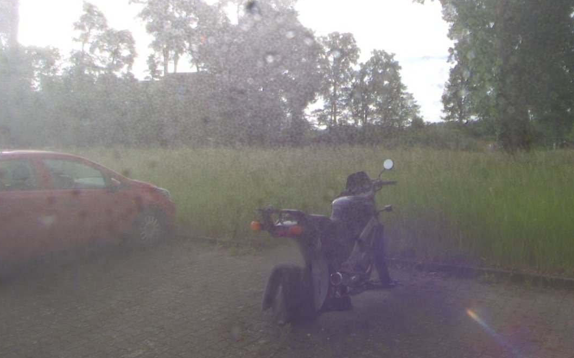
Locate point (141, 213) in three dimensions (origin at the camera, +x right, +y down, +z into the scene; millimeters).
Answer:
(-2063, 459, 7737)

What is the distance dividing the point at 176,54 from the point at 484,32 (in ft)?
111

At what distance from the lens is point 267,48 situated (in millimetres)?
59987

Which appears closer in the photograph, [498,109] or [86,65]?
[498,109]

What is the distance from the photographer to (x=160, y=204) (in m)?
7.98

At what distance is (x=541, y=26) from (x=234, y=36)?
1677 inches

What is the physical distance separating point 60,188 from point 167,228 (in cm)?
188

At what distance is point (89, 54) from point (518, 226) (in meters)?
79.5

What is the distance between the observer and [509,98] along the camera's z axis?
23.3 meters

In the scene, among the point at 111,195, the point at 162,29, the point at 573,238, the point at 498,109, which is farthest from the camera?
the point at 162,29

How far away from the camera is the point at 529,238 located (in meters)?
6.09

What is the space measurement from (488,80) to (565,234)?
23399 mm

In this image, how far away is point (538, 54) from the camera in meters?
18.8

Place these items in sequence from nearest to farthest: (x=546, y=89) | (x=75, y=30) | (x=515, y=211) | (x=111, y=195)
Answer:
(x=515, y=211)
(x=111, y=195)
(x=546, y=89)
(x=75, y=30)

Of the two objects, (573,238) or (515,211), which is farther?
(515,211)

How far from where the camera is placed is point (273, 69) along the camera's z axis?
5642cm

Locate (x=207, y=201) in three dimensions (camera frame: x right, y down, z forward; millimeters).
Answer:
(-1345, 366, 9146)

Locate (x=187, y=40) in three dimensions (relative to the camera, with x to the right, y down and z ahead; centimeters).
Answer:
(-1056, -1420, 5585)

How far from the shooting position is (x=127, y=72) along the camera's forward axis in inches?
2916

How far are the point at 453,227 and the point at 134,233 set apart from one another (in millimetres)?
4329

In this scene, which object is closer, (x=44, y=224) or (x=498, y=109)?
(x=44, y=224)

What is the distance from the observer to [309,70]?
55487 millimetres

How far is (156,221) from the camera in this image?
26.0ft
